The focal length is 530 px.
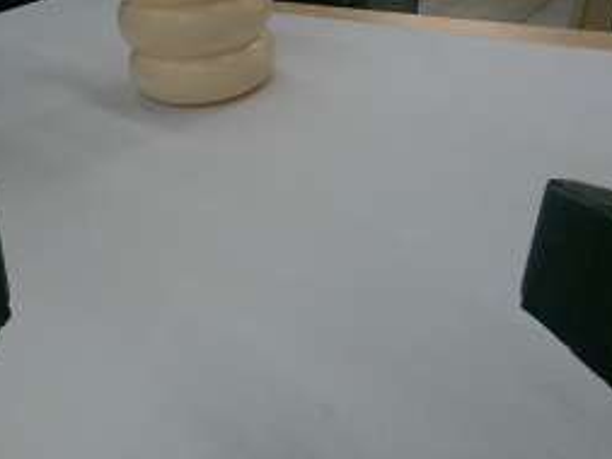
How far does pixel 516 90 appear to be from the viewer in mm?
332

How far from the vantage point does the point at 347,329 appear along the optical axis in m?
0.18

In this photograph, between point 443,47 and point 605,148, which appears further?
point 443,47

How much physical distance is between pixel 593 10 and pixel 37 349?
1.58 metres

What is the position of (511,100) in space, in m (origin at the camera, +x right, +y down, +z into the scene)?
(0.117, -0.075, 0.320)

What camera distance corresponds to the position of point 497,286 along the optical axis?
200 mm

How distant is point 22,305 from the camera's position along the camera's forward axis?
196mm

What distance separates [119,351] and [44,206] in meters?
0.11

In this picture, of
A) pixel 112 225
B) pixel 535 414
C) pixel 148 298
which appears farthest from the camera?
pixel 112 225

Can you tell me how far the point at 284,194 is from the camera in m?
0.25

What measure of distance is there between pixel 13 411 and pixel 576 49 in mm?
392

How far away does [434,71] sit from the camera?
364 millimetres

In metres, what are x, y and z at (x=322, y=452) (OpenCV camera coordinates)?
(0.004, 0.062, 0.150)

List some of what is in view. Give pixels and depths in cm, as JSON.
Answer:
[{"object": "cup", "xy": [197, 18], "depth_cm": 30.3}]

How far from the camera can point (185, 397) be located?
0.536 feet

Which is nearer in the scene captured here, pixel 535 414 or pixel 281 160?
pixel 535 414

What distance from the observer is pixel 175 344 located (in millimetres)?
180

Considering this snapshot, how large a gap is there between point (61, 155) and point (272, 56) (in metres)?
0.15
